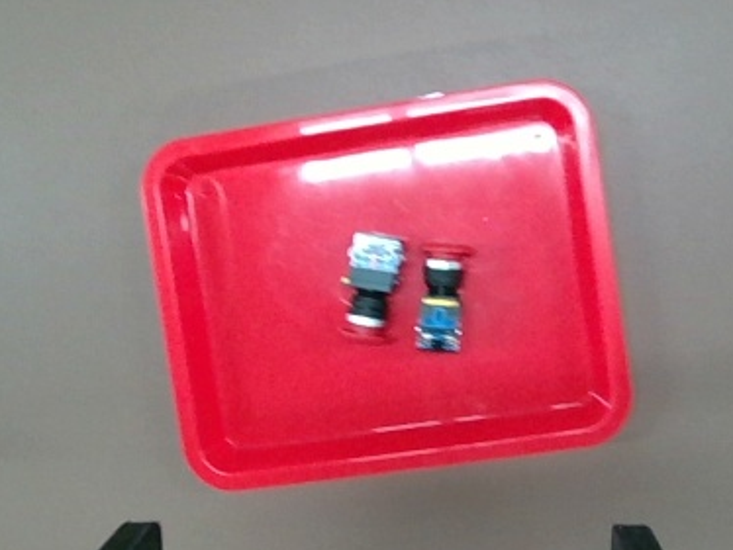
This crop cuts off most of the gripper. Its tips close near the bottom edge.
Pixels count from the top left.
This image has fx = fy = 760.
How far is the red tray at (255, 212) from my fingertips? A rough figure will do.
45 cm
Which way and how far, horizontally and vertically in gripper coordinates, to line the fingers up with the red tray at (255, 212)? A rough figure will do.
left 13 cm and up 6 cm
